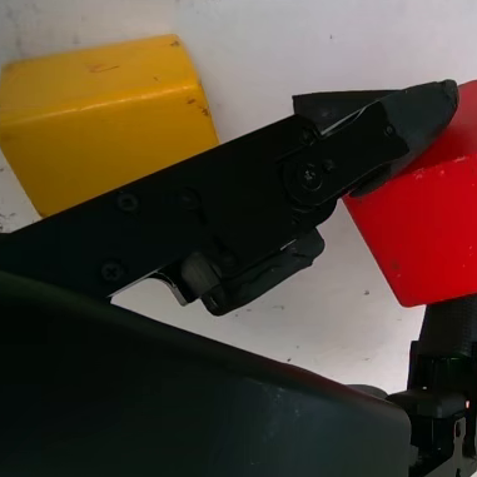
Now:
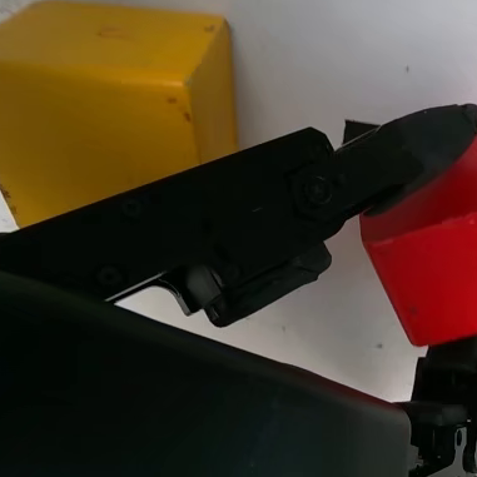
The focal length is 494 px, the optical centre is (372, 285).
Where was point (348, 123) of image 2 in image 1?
[295, 97]
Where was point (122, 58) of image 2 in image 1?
[128, 81]
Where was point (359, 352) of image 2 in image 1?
[355, 309]
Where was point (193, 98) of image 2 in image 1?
[201, 96]
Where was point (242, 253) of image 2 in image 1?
on the gripper
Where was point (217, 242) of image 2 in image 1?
on the gripper
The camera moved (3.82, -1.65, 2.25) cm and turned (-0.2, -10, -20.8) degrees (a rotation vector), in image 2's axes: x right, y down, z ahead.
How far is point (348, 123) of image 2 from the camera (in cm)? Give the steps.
Same point in image 1: (295, 97)
Lens distortion: small
Corrected for the turn = (295, 97) rotated by (0.2, 10, 20.8) degrees = (452, 95)
Parallax in x = 452 - 348 = 104 px
Pixels from centre = 452 - 372 = 80 px
Depth = (focal length · move right - pixels from centre · move ahead) / parallax = (494 · 3.82 - 80 · 2.25) / 104 = (1887.08 - 180) / 104 = 1707.08 / 104 = 16.4 cm
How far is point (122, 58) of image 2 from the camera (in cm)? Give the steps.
Same point in image 1: (128, 81)
Lens distortion: small
Corrected for the turn = (128, 81) rotated by (0.2, 10, 20.8) degrees = (307, 35)
Parallax in x = 307 - 122 = 185 px
Pixels from centre = 307 - 372 = -65 px
Depth = (focal length · move right - pixels from centre · move ahead) / parallax = (494 · 3.82 - (-65) · 2.25) / 185 = (1887.08 - (-146.25)) / 185 = 2033.33 / 185 = 11.0 cm
